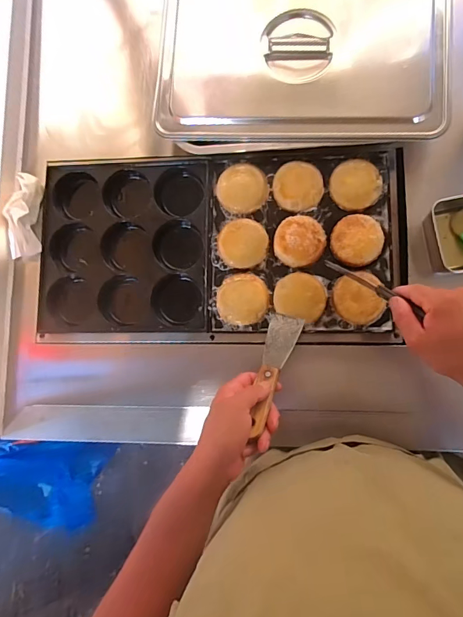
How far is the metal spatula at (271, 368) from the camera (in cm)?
49.6
